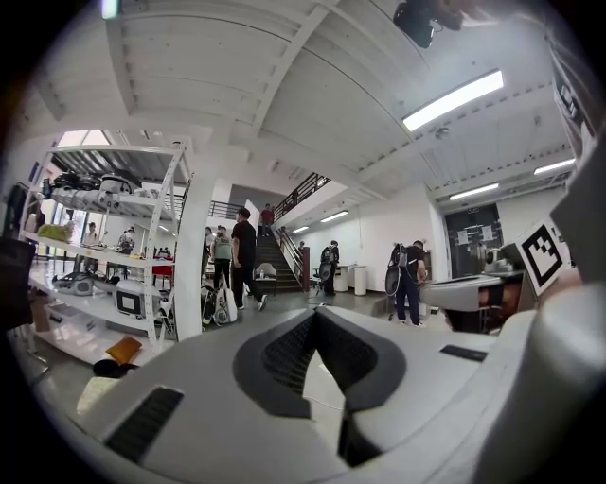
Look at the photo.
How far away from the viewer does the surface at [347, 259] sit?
403.2 centimeters
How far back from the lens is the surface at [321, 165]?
207.6 centimeters
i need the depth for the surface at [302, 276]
364.5 centimeters
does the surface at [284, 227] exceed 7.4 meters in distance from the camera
No
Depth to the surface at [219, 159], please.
124.6 centimeters
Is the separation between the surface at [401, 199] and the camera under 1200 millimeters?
No
